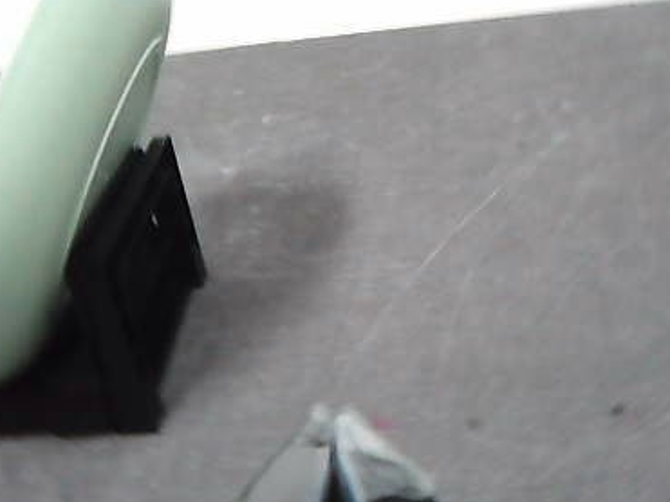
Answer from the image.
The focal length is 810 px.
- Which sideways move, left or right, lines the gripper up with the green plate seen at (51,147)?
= left
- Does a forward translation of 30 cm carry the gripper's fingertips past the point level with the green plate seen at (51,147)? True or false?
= true
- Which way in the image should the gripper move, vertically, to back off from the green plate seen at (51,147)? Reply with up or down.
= down
